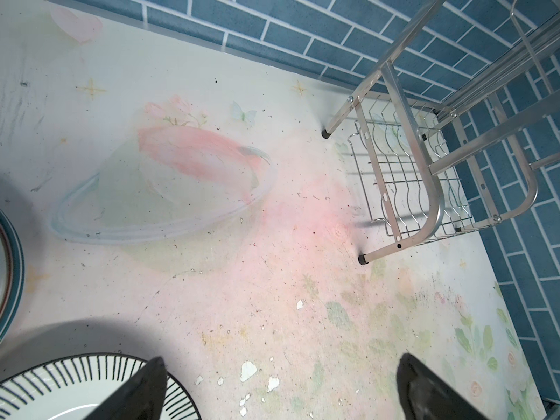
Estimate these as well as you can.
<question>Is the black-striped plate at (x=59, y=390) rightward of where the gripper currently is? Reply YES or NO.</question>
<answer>NO</answer>
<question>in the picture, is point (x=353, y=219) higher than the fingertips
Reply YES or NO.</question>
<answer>YES.</answer>
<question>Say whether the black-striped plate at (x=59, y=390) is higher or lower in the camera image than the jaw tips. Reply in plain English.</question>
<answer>The black-striped plate at (x=59, y=390) is lower in the camera image.</answer>
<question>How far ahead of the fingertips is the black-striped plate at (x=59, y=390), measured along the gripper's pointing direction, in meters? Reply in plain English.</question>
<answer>0.058 metres forward.</answer>
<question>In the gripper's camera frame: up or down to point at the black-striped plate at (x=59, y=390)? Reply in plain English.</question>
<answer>That's a move down.</answer>
